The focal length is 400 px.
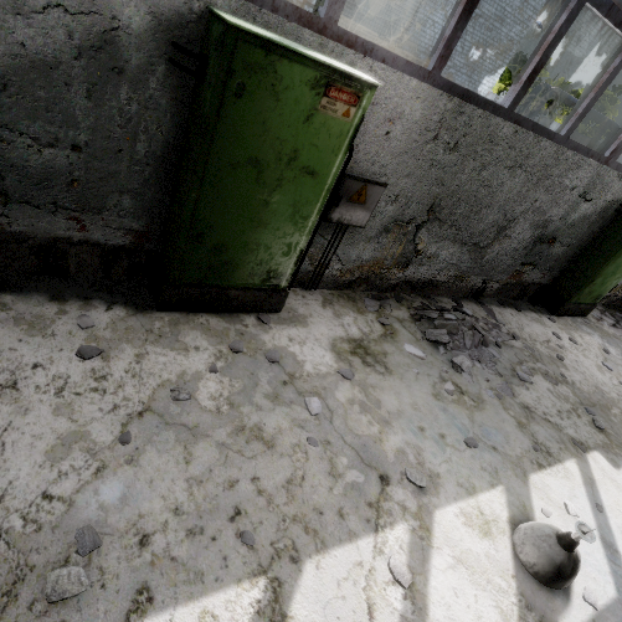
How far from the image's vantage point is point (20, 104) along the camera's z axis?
2720 millimetres

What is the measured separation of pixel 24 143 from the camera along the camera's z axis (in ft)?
9.43

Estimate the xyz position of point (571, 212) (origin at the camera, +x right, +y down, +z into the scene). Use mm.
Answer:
(4253, -1598, 6906)

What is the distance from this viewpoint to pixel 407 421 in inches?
163

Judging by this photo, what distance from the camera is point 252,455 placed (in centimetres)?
308

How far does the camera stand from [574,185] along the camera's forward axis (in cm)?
639

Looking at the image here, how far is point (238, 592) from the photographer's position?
2.32 meters

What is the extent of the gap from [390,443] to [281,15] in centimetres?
374

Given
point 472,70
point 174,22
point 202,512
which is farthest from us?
point 472,70

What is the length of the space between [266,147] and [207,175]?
1.74 ft

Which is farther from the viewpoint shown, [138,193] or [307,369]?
[307,369]

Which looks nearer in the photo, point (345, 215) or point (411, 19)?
point (345, 215)

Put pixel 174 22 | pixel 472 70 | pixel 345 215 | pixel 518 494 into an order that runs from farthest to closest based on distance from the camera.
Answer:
pixel 472 70 → pixel 345 215 → pixel 518 494 → pixel 174 22

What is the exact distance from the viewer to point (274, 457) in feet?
10.3

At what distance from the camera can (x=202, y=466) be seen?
284 cm

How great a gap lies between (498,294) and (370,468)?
555cm

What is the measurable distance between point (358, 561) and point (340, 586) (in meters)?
0.23

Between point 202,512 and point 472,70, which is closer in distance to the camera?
point 202,512

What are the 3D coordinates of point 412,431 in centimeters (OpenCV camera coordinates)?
(101, 122, 405)

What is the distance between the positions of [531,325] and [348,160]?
541 cm

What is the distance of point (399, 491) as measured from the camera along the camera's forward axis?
3407mm

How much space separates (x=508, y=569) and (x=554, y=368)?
410 centimetres

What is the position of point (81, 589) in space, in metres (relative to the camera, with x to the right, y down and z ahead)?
(-1.23, 1.49, 2.00)
